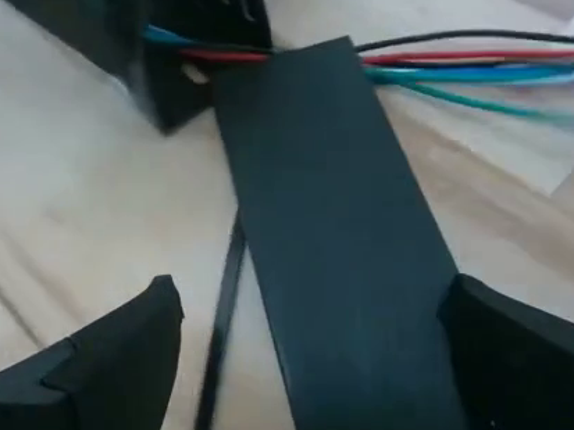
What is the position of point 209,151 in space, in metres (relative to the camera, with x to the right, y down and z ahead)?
(-0.026, -0.021, 0.149)

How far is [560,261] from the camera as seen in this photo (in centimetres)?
10.9

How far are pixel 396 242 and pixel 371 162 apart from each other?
0.03m

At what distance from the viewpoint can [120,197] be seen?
0.482 feet

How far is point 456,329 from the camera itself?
102 millimetres

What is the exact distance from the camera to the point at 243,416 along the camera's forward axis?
10.4 centimetres

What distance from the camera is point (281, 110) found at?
14.4cm

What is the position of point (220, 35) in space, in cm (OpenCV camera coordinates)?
(-2.4, -6.4, 16.0)

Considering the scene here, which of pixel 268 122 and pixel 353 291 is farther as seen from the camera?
pixel 268 122

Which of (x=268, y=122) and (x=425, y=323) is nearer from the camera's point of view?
(x=425, y=323)

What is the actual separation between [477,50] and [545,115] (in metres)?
0.03

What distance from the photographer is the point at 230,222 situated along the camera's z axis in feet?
0.44

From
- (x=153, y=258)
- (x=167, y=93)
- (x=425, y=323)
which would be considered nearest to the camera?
(x=425, y=323)

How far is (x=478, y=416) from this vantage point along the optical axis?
3.69 inches

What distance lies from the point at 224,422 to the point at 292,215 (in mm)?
55

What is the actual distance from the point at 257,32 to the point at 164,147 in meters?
0.05

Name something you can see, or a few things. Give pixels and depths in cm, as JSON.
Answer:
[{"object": "flat black strip", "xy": [332, 237], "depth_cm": 12.0}]

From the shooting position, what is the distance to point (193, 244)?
5.18 inches
